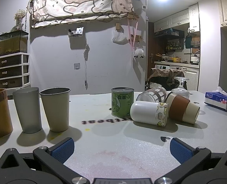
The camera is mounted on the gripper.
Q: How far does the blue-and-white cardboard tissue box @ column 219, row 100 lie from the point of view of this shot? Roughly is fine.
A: 48cm.
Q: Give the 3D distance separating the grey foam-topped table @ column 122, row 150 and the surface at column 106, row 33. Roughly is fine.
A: 117cm.
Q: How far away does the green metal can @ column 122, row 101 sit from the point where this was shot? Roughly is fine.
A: 43cm.
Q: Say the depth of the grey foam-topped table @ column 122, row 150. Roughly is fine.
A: 27cm.
